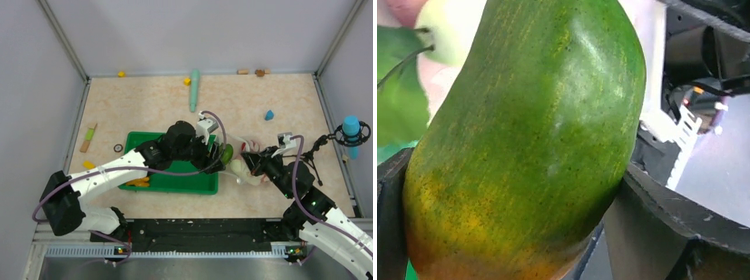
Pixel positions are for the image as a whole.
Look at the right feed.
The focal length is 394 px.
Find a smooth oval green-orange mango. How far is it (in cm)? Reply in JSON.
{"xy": [525, 120], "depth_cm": 9.6}
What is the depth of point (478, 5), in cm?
22.3
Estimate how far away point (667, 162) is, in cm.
43.2
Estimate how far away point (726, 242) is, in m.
0.069
